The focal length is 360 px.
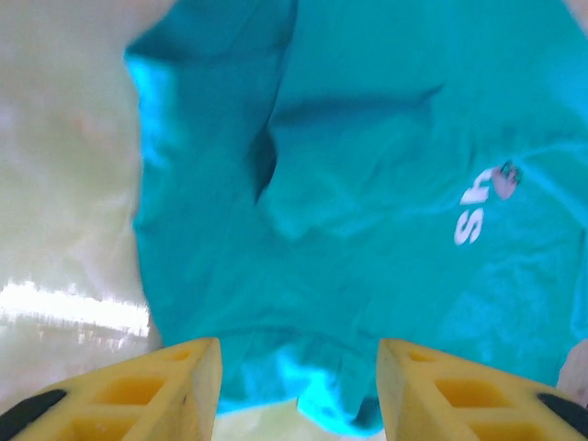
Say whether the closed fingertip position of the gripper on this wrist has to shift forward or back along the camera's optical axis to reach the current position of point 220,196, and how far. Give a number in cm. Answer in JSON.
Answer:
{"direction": "forward", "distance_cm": 7.2}

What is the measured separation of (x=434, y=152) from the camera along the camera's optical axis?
22.7 cm

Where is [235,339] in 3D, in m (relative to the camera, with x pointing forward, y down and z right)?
(0.189, 0.063, -0.031)

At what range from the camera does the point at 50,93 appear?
126 mm

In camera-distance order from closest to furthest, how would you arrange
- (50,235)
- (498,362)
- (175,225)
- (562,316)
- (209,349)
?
(209,349), (50,235), (175,225), (498,362), (562,316)

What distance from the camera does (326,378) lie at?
20.5 centimetres

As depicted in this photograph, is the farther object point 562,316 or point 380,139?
point 562,316

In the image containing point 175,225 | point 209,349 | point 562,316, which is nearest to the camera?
point 209,349

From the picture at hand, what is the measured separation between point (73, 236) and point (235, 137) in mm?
78

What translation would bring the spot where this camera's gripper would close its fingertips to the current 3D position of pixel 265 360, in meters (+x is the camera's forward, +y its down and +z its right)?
(0.100, 0.046, -0.017)

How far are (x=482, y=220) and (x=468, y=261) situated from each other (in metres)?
0.04

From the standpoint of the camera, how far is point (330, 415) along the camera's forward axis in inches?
8.56

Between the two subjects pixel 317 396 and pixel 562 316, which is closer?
pixel 317 396

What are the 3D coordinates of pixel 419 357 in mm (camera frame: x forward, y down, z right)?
(79, 30, 28)

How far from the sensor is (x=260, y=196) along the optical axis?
0.18 meters

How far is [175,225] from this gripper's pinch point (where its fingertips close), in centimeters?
8.8

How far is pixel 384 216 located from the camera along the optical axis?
8.74 inches

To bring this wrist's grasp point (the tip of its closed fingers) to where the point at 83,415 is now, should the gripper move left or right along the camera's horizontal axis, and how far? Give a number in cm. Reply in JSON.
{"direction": "left", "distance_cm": 3.5}

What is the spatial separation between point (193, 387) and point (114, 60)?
121mm

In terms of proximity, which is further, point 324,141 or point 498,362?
point 498,362

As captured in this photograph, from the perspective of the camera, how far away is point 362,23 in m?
0.18

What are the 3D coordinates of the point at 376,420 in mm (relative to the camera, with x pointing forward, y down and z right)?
(225, 126, 52)

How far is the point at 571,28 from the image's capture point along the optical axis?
0.28m

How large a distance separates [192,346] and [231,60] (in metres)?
0.12

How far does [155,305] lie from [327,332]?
107mm

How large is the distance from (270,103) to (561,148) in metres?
0.29

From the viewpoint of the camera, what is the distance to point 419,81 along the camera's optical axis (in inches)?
8.42
